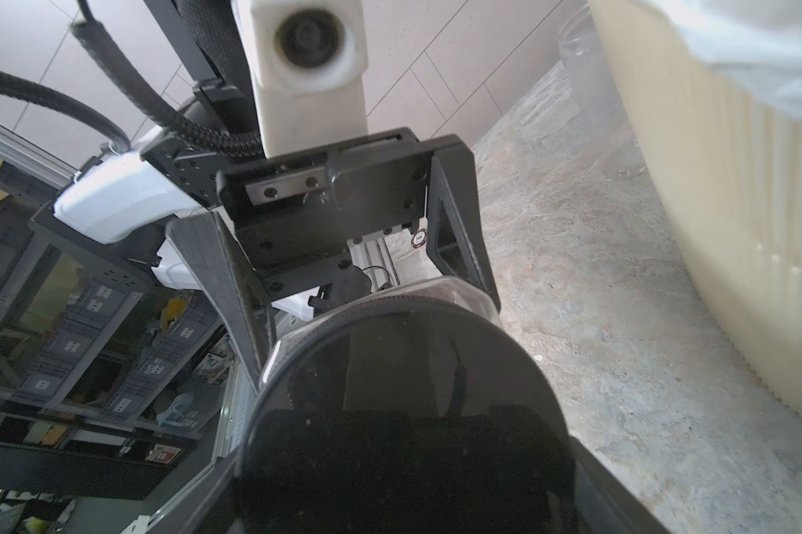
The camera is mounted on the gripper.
Does the cream ribbed bin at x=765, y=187 appear on the right-hand side relative to the gripper?
yes
How far is the cream ribbed bin displaced vertically from the end effector's aim, in the end effector frame (inches)? Reply in plain English.
Looks like 2.6 inches up.
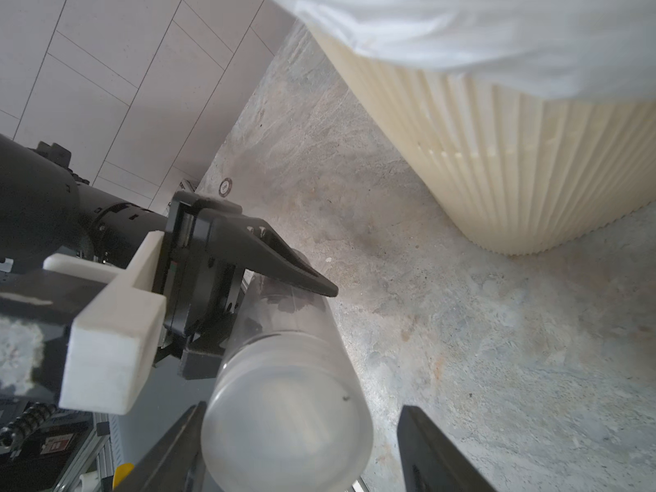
Does the cream ribbed bin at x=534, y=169 appear on the right-hand side relative to the gripper?
yes
How far is the cream ribbed bin displaced vertically from the end effector's aim, in the end effector frame (inches)? Reply in plain English.
Looks like 2.7 inches up.
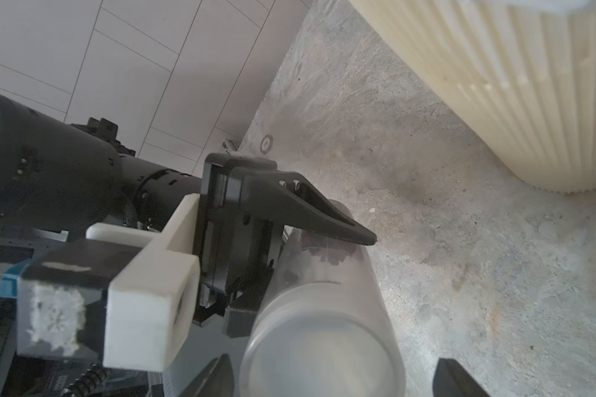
Does the cream ribbed bin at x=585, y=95 appear on the right-hand side relative to the gripper?
yes
How far is the cream ribbed bin displaced vertically from the end effector's aim, in the end effector frame (inches)? Reply in plain English.
Looks like 3.0 inches up.
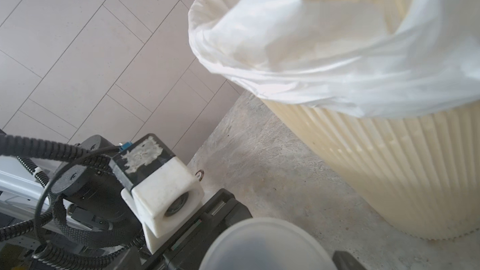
Does the cream ribbed bin at x=444, y=170 appear on the right-hand side relative to the gripper?
yes
